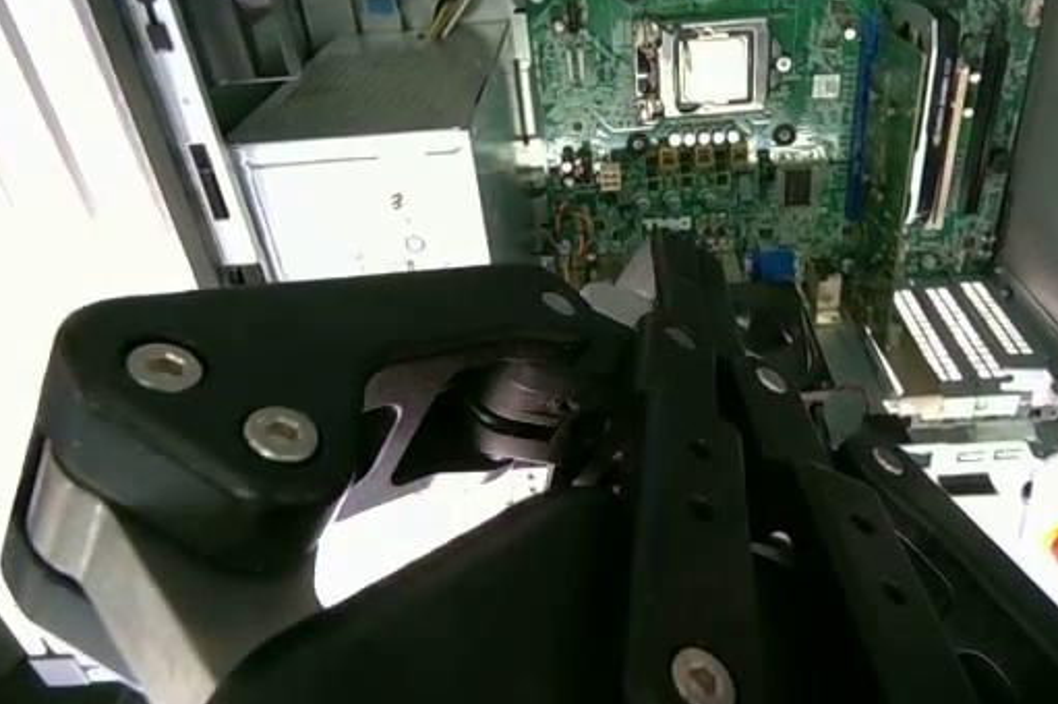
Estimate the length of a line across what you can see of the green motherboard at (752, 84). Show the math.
Actual size ≈ 24.4 cm
Edges: (533, 84), (1025, 84)
Size in the image = 1025 - 533 = 492 px
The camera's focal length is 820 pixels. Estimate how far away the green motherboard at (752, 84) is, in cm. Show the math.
Depth = focal length × actual size / size in the image = 820 × 24.4 / 492 = 40.7 cm
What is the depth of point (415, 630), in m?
0.066
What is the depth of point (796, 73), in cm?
40.2
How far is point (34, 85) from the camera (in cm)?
41.8
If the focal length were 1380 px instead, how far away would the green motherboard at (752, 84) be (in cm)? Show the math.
Depth = focal length × actual size / size in the image = 1380 × 24.4 / 492 = 68.4 cm
